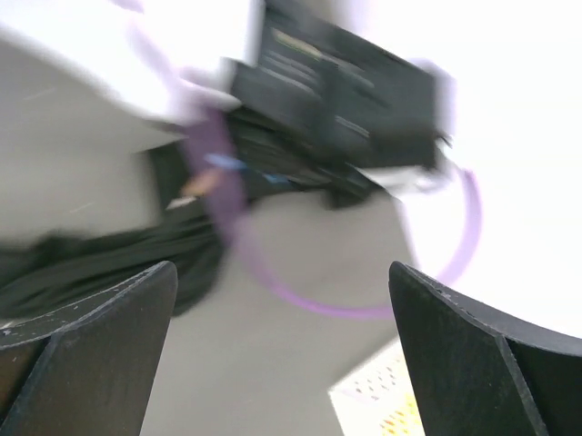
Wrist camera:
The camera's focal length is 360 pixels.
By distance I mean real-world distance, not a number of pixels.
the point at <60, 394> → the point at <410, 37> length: 586 mm
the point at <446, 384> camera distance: 97 mm
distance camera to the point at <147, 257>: 406 mm
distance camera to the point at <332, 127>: 195 mm
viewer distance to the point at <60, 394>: 73 mm
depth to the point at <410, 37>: 520 mm
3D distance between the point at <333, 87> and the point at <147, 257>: 306 mm
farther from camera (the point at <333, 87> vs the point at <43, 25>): The point at <333, 87>
